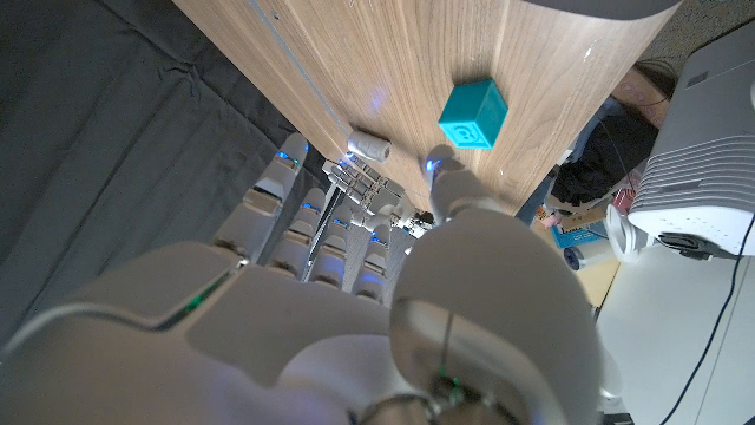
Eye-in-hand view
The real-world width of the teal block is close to 73 millimetres.
